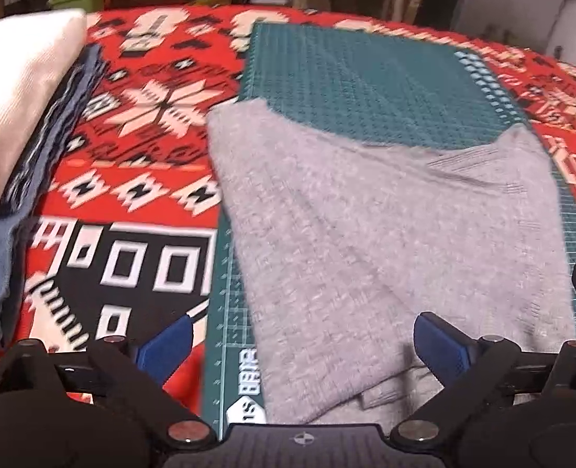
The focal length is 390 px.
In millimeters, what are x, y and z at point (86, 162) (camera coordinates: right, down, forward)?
(-152, -53, 263)

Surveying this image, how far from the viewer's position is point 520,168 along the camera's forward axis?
0.259 meters

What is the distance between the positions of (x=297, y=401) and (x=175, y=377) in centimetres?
6.3

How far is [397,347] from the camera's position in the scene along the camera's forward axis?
17.0 centimetres

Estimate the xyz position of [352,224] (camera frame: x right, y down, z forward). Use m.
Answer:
(0.035, -0.005, 0.210)

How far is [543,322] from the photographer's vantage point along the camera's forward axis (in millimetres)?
191

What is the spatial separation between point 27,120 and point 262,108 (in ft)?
0.571

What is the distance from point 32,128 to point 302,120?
0.692 ft

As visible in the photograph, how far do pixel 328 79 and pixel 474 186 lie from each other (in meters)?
0.178

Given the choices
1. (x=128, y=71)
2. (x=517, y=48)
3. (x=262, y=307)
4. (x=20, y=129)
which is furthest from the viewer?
(x=517, y=48)

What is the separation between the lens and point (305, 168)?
0.232 meters

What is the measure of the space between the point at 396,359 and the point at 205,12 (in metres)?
0.469

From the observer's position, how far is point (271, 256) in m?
0.205

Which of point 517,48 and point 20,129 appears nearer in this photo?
point 20,129

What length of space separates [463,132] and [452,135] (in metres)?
0.016

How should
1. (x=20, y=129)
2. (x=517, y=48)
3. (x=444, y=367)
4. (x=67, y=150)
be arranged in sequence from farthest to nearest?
(x=517, y=48)
(x=67, y=150)
(x=20, y=129)
(x=444, y=367)

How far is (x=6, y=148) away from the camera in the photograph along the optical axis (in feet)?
0.644

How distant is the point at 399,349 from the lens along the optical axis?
170mm

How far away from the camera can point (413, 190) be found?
0.785 feet

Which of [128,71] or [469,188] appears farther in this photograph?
[128,71]

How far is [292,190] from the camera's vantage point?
0.733 ft

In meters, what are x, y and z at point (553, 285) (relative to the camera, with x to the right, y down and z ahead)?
(0.168, 0.034, 0.205)

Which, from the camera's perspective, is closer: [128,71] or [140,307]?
[140,307]
